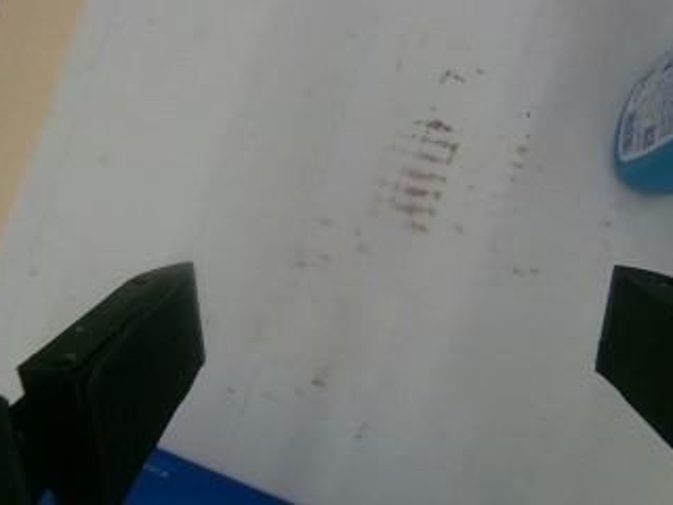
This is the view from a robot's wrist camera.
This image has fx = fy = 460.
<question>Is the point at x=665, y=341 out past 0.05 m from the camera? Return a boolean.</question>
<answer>True</answer>
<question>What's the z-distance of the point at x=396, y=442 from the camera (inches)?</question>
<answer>10.9 in</answer>
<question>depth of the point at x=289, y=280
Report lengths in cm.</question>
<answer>29.0 cm</answer>
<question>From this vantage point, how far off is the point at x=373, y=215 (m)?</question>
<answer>0.286 m</answer>
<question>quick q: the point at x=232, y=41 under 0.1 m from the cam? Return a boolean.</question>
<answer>False</answer>
